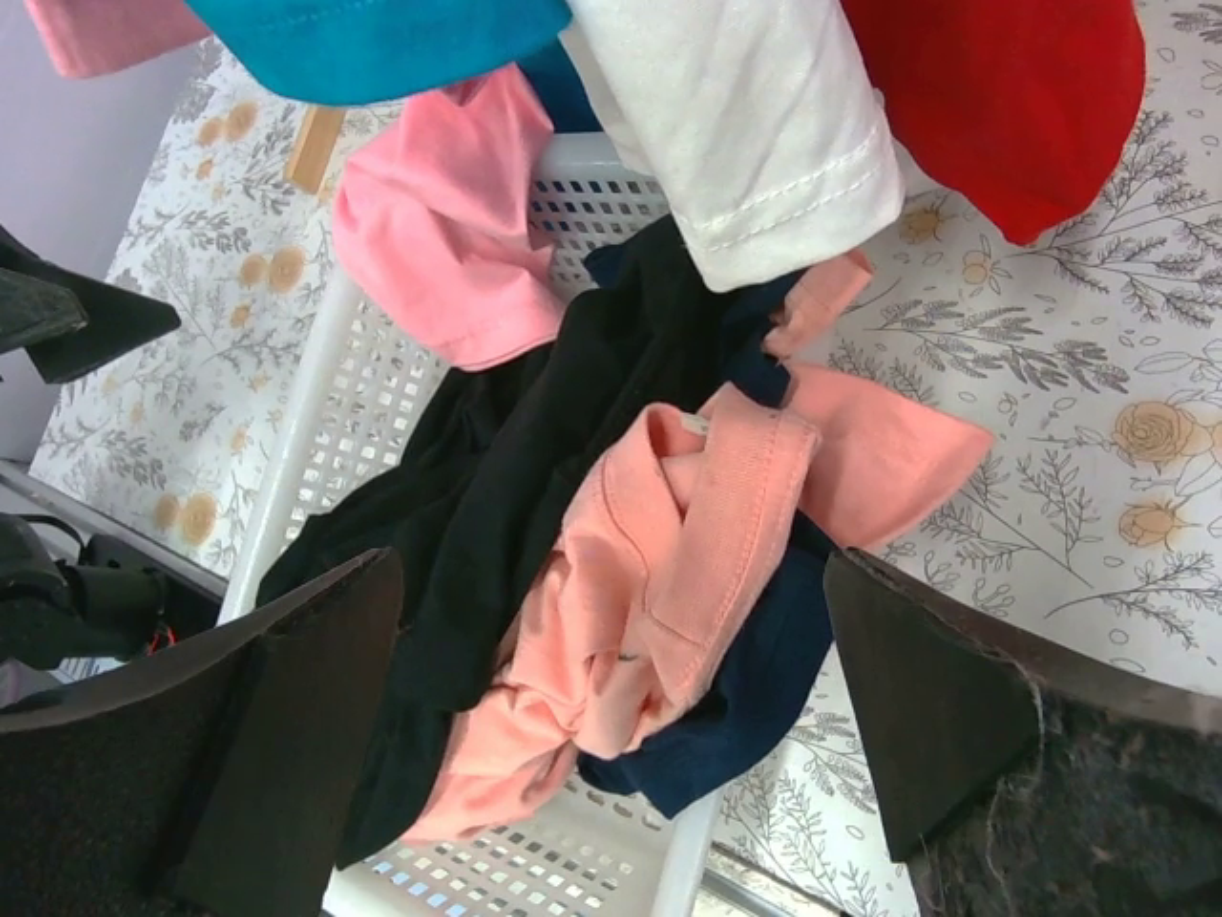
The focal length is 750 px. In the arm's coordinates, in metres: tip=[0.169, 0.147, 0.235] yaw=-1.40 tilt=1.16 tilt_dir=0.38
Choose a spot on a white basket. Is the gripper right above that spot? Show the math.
White basket: at (596, 854)
Going straight down, the gripper lands at: (725, 587)
Error right in the picture ≈ -0.112 m
Error up in the picture ≈ -0.111 m
Picture right, in the arm's axes = (cos(yaw), sin(yaw)) = (cos(-1.40), sin(-1.40)) = (0.170, -0.985)
Picture up, in the arm's axes = (-sin(yaw), cos(yaw)) = (0.985, 0.170)
Move = error right · picture right + error up · picture up = -0.112 · (0.170, -0.985) + (-0.111) · (0.985, 0.170) = (-0.128, 0.091) m
New position = tip + move = (0.169, 0.147) + (-0.128, 0.091) = (0.041, 0.238) m
Length of the move = √((-0.128)² + 0.091²) = 0.157 m
Lined up (within 0.02 m)? 0.157 ≥ 0.02, so no
